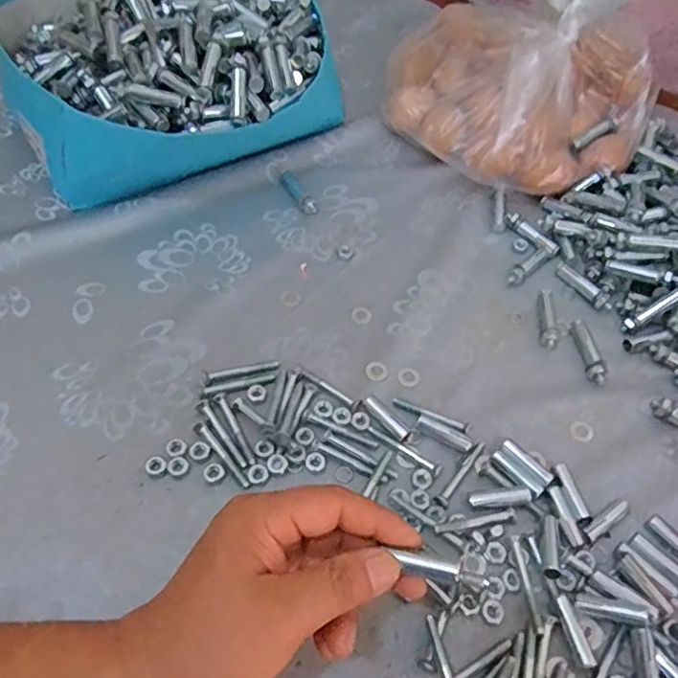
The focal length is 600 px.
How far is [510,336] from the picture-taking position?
18.67 inches

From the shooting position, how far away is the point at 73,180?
1.633 feet

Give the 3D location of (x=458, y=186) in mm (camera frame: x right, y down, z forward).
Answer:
(113, -145, 569)

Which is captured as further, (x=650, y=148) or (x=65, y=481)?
(x=650, y=148)

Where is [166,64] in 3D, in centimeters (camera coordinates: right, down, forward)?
(-13.7, -21.8, 47.7)

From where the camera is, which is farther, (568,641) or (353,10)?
(353,10)

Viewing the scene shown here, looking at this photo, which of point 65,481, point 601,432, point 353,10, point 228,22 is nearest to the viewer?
point 65,481

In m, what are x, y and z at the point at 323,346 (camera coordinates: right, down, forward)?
(-0.012, 0.005, 0.455)

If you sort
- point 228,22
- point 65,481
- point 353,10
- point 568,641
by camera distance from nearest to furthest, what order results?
point 568,641 < point 65,481 < point 228,22 < point 353,10

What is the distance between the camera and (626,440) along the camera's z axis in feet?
1.409

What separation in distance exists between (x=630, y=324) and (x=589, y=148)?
185 mm

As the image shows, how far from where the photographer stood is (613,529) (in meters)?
0.391

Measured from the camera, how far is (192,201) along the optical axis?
1.731ft

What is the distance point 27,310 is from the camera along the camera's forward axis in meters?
0.457

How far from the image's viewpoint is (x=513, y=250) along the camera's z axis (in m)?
0.527

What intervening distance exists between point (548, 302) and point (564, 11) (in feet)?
0.798

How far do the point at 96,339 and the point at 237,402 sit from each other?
4.82 inches

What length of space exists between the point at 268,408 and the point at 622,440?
25.3 cm

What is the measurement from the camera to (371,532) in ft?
0.951

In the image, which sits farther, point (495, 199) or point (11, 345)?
point (495, 199)

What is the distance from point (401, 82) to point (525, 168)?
156 mm

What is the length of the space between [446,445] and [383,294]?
0.456 feet

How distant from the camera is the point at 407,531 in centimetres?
29.4
